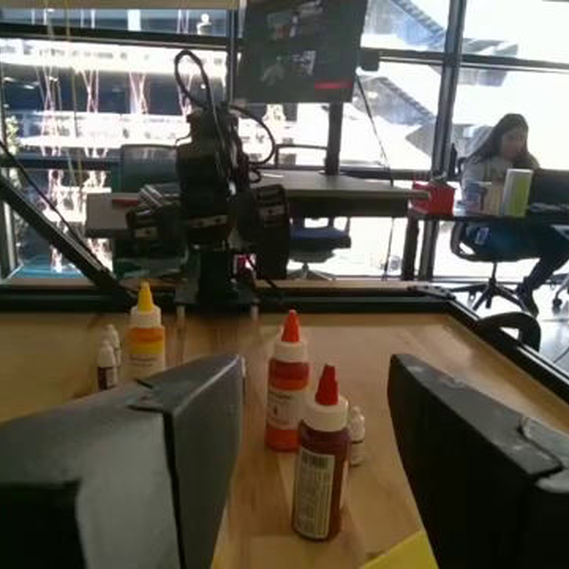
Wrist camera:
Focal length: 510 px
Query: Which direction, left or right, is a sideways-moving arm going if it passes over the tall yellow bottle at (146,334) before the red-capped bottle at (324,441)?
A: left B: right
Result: B
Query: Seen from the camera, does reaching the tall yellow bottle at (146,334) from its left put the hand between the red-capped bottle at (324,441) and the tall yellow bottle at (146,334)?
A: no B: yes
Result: A
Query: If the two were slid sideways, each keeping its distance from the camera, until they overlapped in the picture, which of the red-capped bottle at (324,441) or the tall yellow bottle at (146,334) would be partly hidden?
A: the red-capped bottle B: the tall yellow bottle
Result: B
